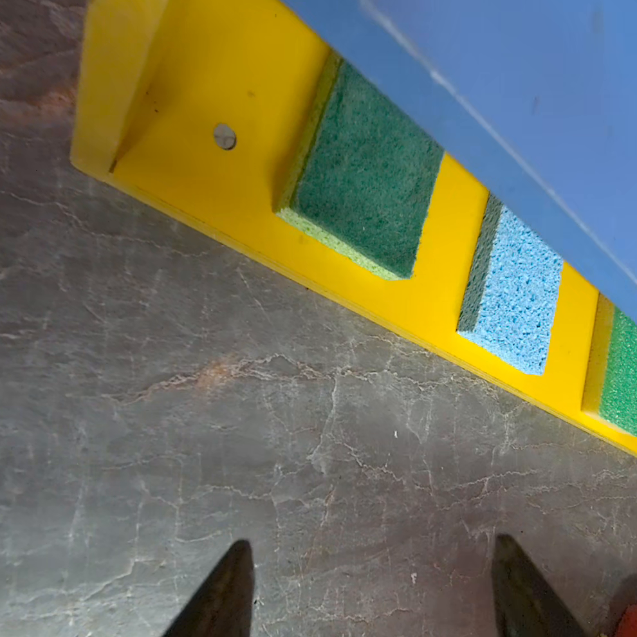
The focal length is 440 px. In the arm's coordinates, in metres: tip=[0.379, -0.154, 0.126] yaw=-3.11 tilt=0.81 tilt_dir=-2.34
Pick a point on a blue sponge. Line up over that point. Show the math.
Blue sponge: pixel (508, 309)
Where the gripper would land: (205, 454)
Error right in the picture ~ 0.174 m
Error up in the picture ~ 0.063 m
Picture right, in the arm's axes = (cos(yaw), sin(yaw)) = (cos(-3.11), sin(-3.11)) = (-1.000, -0.032)
Picture up, in the arm's axes = (-sin(yaw), cos(yaw)) = (0.032, -1.000)
Move = error right * picture right + error up * picture up = 0.174 * (-1.000, -0.032) + 0.063 * (0.032, -1.000) = (-0.172, -0.069) m
New position = tip + move = (0.379, -0.154) + (-0.172, -0.069) = (0.207, -0.223) m
Length of the move = sqrt((-0.172)**2 + (-0.069)**2) = 0.185 m
Lined up before the move (within 0.02 m)? 0.185 >= 0.02, so no
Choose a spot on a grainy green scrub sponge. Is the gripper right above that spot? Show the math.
Grainy green scrub sponge: pixel (367, 161)
Where the gripper would land: (205, 454)
Error right in the picture ~ 0.061 m
Error up in the picture ~ 0.123 m
Picture right, in the arm's axes = (cos(yaw), sin(yaw)) = (cos(-3.11), sin(-3.11)) = (-1.000, -0.032)
Picture up, in the arm's axes = (-sin(yaw), cos(yaw)) = (0.032, -1.000)
Move = error right * picture right + error up * picture up = 0.061 * (-1.000, -0.032) + 0.123 * (0.032, -1.000) = (-0.057, -0.125) m
New position = tip + move = (0.379, -0.154) + (-0.057, -0.125) = (0.322, -0.279) m
Length of the move = sqrt((-0.057)**2 + (-0.125)**2) = 0.137 m
Lined up (within 0.02 m)? 0.137 >= 0.02, so no
